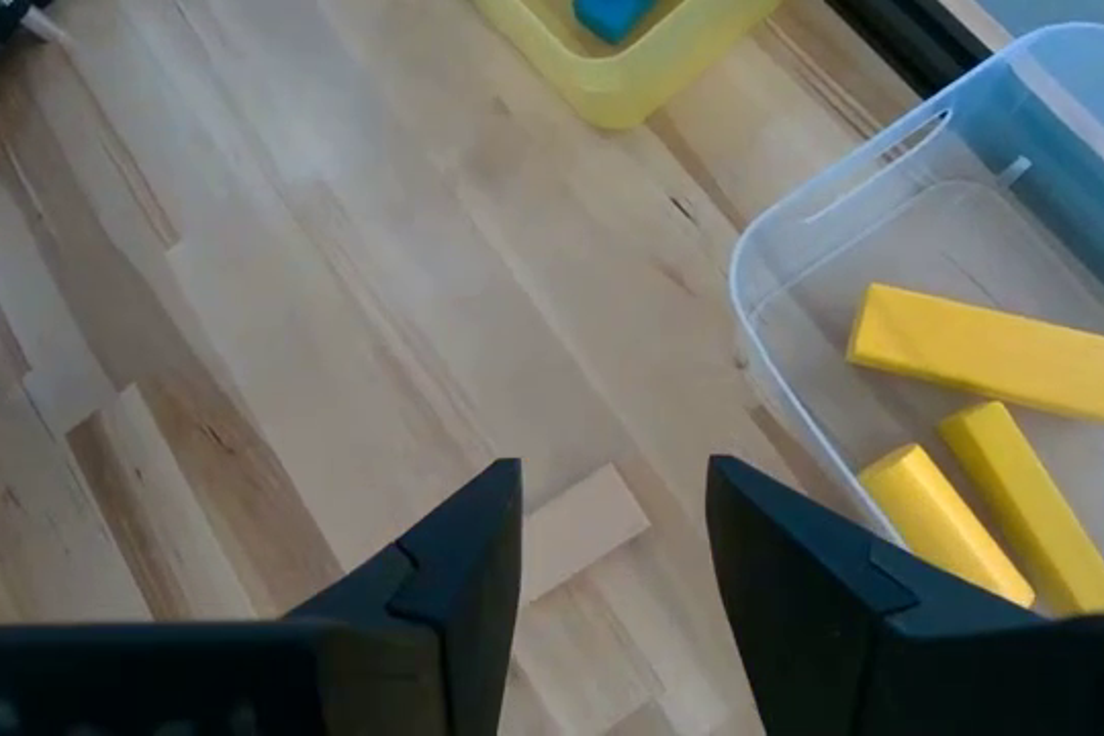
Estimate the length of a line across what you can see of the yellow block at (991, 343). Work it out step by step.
Physical size ~ 3.0 cm
Edge pixels: (980, 392), (999, 313)
Size in the image = sqrt((999 - 980)**2 + (392 - 313)**2) = 81 px
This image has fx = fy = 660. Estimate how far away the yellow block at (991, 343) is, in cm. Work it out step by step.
Depth = focal length * physical size / size in the image = 660 * 3.0 / 81 = 24.4 cm
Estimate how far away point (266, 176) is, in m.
0.327
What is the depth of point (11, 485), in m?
0.321
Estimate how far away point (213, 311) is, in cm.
31.9
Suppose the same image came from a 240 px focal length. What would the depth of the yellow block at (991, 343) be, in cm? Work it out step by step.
Depth = focal length * physical size / size in the image = 240 * 3.0 / 81 = 8.9 cm
